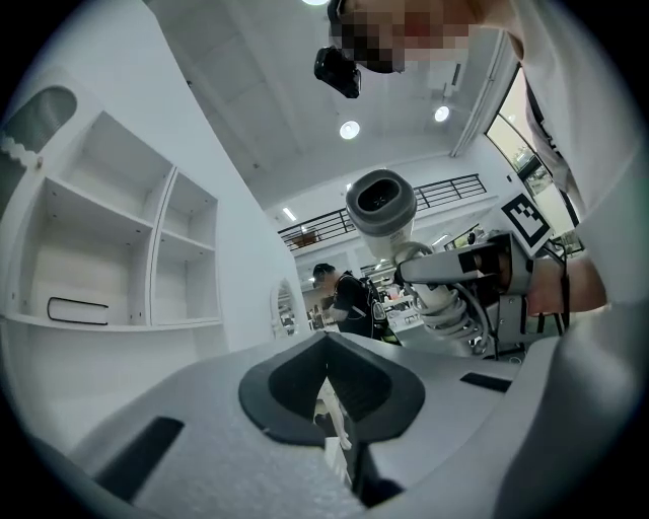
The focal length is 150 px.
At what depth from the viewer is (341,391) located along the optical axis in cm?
8.3

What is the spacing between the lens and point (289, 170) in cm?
410.9

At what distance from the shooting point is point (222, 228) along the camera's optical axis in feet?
3.29

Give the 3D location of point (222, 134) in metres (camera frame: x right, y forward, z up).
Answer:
(-2.591, 2.778, 3.174)

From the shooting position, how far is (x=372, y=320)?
1173 millimetres

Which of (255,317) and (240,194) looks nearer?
(255,317)

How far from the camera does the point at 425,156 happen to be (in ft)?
11.89

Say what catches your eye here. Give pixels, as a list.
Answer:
- hair dryer [383, 208]

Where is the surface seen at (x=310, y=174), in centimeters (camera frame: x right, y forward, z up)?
(-40.9, 401.7, 241.7)

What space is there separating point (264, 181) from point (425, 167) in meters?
5.01

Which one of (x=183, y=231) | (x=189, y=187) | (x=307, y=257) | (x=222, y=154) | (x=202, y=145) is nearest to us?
(x=189, y=187)

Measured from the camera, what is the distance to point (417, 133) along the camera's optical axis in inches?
142.23

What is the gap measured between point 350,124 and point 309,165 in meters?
1.61

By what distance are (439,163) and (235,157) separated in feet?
20.27

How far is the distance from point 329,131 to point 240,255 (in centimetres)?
427.5

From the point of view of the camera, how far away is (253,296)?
1154 millimetres

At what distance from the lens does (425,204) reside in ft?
12.31

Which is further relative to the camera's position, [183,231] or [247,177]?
[247,177]
